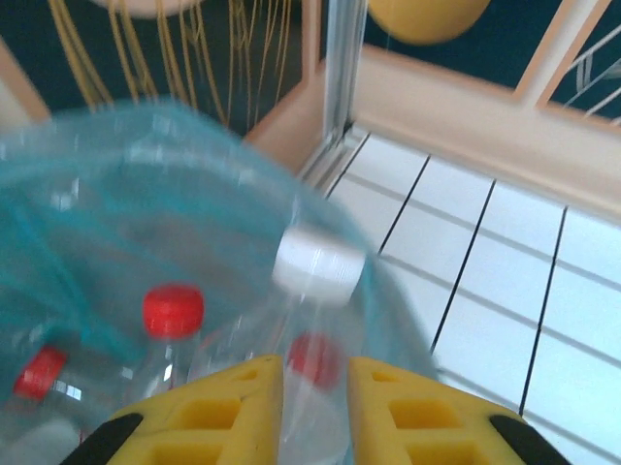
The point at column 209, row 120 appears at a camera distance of 38 centimetres.
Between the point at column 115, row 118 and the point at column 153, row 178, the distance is 3 centimetres.
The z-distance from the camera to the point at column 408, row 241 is 50 centimetres.
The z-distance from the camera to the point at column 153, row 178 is 19 centimetres.
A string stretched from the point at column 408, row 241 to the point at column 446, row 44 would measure 26 centimetres.
